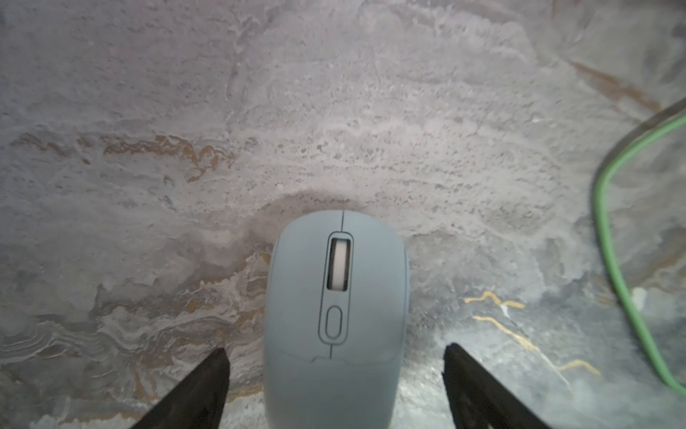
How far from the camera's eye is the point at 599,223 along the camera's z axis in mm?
113

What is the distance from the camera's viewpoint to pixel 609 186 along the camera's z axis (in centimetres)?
11.4

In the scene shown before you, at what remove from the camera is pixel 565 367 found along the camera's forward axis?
0.113 metres

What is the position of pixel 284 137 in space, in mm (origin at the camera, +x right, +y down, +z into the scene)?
(-26, -38, 119)

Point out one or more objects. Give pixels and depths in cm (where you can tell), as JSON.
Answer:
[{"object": "blue mouse", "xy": [336, 315], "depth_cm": 8.4}, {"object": "green cable", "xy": [605, 239]}]

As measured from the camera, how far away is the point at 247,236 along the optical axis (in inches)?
4.67

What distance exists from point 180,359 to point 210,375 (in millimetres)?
57

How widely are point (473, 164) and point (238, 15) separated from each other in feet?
0.447

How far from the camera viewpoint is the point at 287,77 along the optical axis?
0.393ft

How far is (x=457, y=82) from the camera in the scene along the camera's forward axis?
4.61 inches

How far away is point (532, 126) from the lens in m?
0.116

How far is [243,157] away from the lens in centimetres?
12.0

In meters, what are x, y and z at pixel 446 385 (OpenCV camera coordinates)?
(0.041, 0.059, 0.091)

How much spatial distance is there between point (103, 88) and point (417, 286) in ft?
0.603

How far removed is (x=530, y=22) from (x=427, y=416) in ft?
0.605
